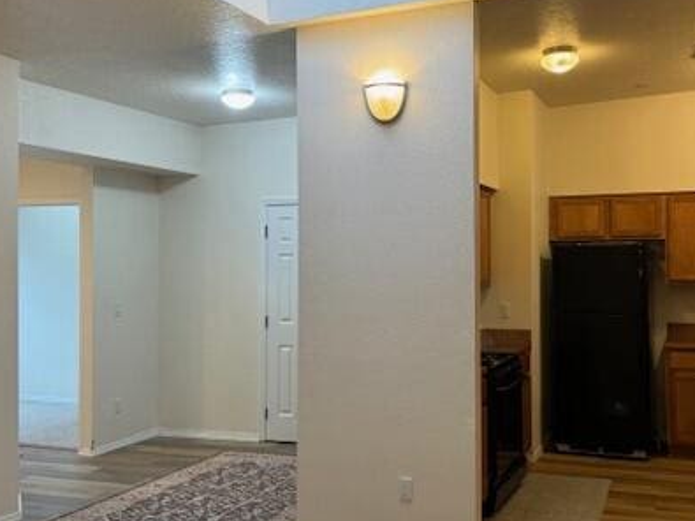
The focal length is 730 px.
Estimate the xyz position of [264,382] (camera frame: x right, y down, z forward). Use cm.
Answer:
(-70, 106, 640)

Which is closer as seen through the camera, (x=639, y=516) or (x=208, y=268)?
(x=639, y=516)

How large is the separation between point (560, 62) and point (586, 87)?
111cm

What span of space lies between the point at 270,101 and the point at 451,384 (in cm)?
300

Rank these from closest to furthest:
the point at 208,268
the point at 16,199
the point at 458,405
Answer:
1. the point at 458,405
2. the point at 16,199
3. the point at 208,268

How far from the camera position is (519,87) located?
17.2ft

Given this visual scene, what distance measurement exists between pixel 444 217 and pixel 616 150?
2933 mm

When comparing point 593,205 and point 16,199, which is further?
point 593,205

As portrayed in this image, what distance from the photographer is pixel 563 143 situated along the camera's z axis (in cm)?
598

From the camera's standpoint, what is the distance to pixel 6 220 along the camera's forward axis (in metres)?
4.45

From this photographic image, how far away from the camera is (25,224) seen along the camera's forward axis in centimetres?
922

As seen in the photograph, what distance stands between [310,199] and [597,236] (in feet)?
9.65

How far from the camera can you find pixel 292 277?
633cm

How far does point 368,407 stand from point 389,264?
728 mm

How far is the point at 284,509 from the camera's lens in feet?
14.6

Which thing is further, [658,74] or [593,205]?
[593,205]

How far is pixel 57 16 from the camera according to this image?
3.76 meters

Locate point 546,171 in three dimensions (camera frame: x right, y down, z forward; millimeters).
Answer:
(1665, -743, 5925)

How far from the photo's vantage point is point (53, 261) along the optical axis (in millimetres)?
9023

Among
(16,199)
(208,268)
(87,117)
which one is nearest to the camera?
(16,199)

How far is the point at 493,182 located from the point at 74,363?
18.8 ft

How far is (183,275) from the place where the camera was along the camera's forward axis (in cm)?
676

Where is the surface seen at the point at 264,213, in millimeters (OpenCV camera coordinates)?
(-702, -405, 6406)
